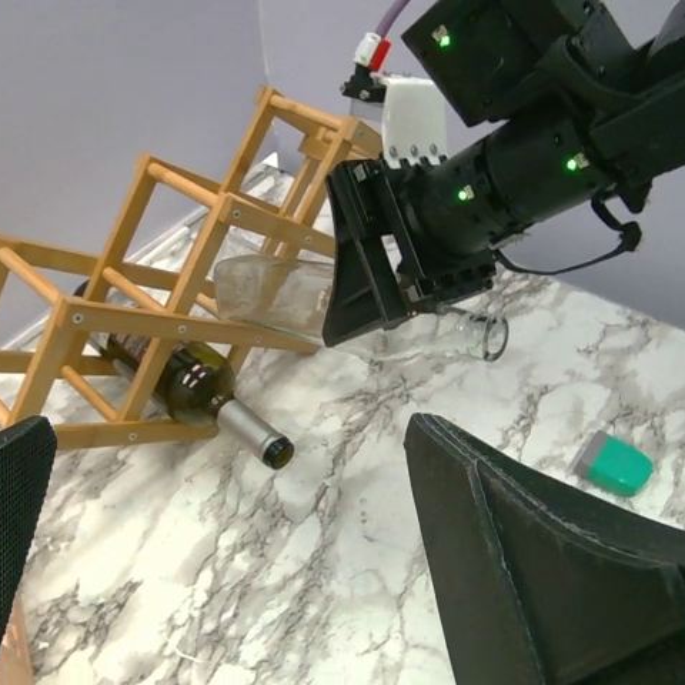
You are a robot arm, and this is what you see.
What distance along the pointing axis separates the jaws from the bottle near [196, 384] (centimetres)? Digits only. 24.8
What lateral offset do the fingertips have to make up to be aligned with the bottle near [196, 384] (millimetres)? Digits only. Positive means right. -46
